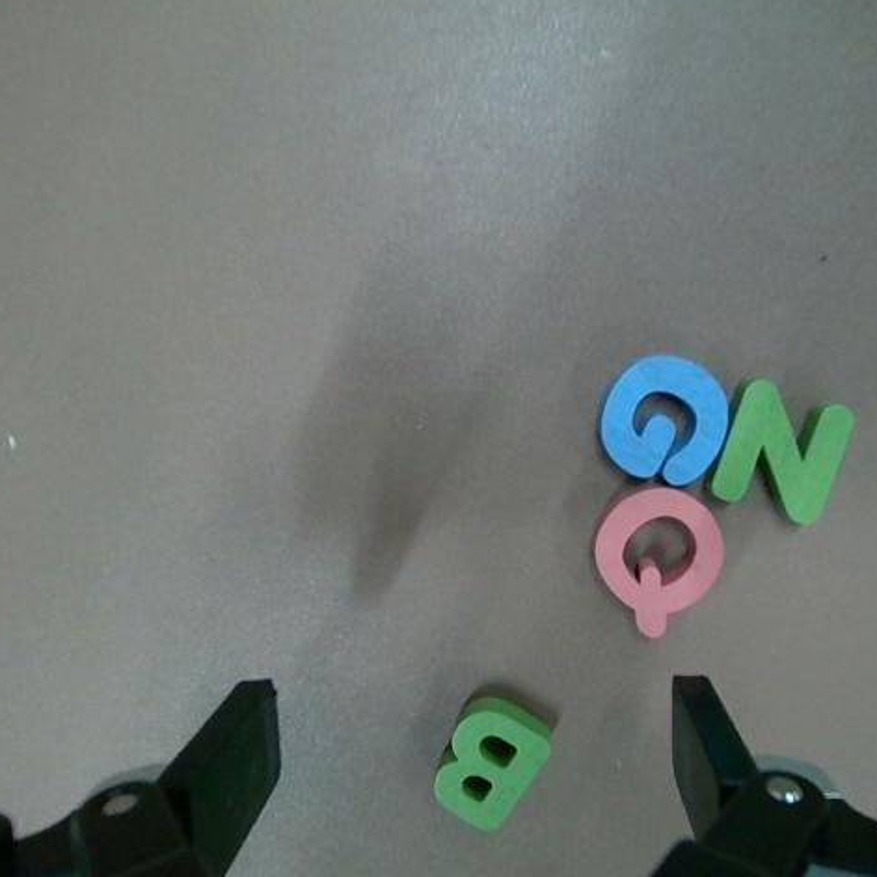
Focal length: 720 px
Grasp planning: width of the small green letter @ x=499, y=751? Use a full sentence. The width of the small green letter @ x=499, y=751 is 2.3 centimetres.
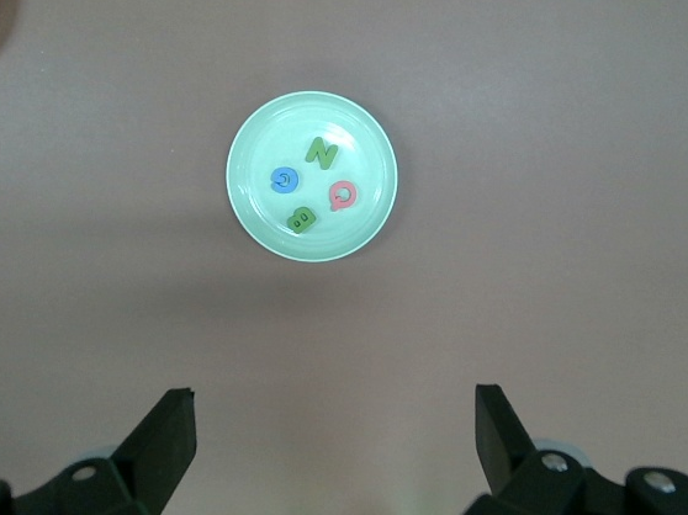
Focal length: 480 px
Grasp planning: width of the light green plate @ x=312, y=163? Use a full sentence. The width of the light green plate @ x=312, y=163 is 19.5 centimetres.
